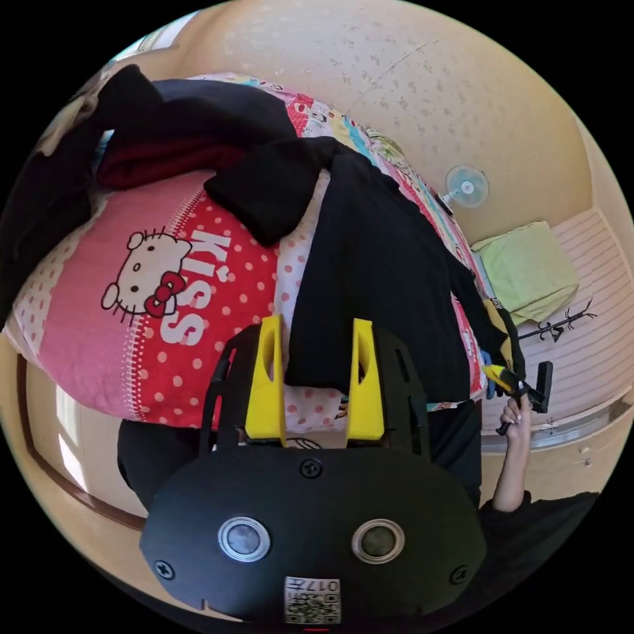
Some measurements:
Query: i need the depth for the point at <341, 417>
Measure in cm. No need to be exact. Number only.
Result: 20
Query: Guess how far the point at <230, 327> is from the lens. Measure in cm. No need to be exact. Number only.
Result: 15
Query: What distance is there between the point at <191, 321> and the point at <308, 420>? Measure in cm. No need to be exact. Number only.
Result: 15
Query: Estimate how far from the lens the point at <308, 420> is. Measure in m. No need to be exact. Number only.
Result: 0.19
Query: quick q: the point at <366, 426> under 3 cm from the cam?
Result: No.
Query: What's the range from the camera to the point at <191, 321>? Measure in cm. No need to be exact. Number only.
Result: 13
